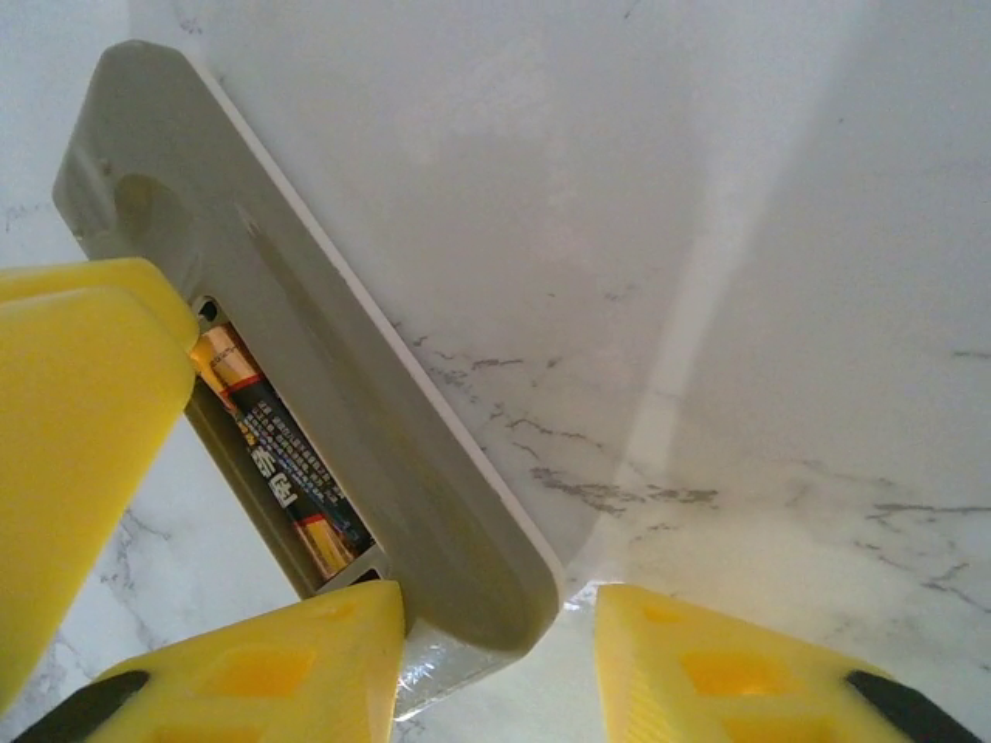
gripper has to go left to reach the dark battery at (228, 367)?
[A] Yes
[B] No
A
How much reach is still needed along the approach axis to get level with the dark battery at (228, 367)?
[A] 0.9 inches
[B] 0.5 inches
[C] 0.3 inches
A
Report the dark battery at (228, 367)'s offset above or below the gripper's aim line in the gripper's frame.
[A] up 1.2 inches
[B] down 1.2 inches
A
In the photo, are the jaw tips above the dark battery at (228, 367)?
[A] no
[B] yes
A
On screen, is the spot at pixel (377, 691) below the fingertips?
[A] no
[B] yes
B
